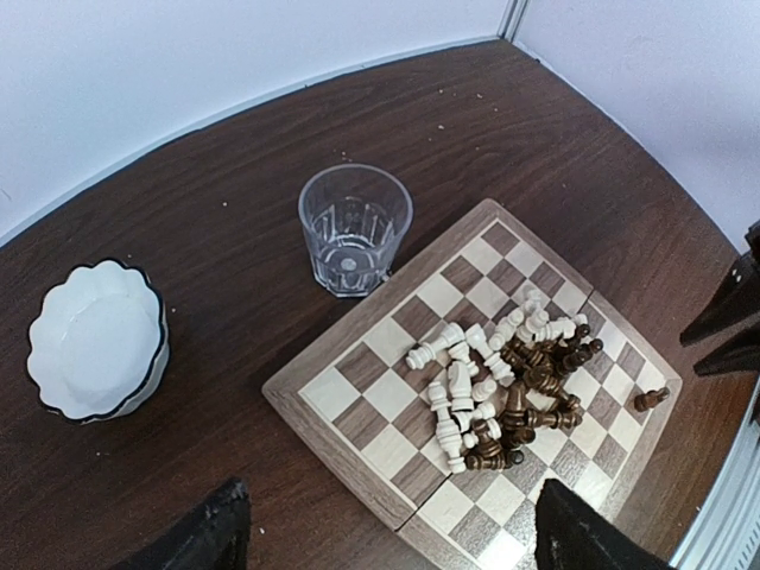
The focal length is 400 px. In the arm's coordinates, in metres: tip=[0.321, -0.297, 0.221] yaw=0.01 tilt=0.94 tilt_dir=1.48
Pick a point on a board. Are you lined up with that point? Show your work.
Board: pixel (349, 397)
Where the gripper would land if lowered vertically: (356, 501)
Gap right in the image ≈ -0.008 m
Gap up in the image ≈ 0.077 m
Image right, in the arm's axes = (cos(yaw), sin(yaw)) = (cos(0.01), sin(0.01)) = (1.000, 0.010)
Image up, in the arm's axes = (-sin(yaw), cos(yaw)) = (-0.010, 1.000)
Move = gap right × image right + gap up × image up = -0.008 × (1.000, 0.010) + 0.077 × (-0.010, 1.000) = (-0.009, 0.077) m
Goal = tip + move = (0.321, -0.297) + (-0.009, 0.077) = (0.312, -0.220) m
Distance to move = √((-0.009)² + 0.077²) = 0.078 m
Lined up (within 0.02 m)? 0.078 ≥ 0.02, so no
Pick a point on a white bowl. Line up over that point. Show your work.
White bowl: pixel (99, 335)
Where the gripper would land if lowered vertically: (356, 501)
Gap right in the image ≈ -0.236 m
Gap up in the image ≈ 0.111 m
Image right, in the arm's axes = (cos(yaw), sin(yaw)) = (cos(0.01), sin(0.01)) = (1.000, 0.010)
Image up, in the arm's axes = (-sin(yaw), cos(yaw)) = (-0.010, 1.000)
Move = gap right × image right + gap up × image up = -0.236 × (1.000, 0.010) + 0.111 × (-0.010, 1.000) = (-0.237, 0.109) m
Goal = tip + move = (0.321, -0.297) + (-0.237, 0.109) = (0.084, -0.188) m
Distance to move = √((-0.237)² + 0.109²) = 0.261 m
Lined up already (within 0.02 m)? 0.261 ≥ 0.02, so no
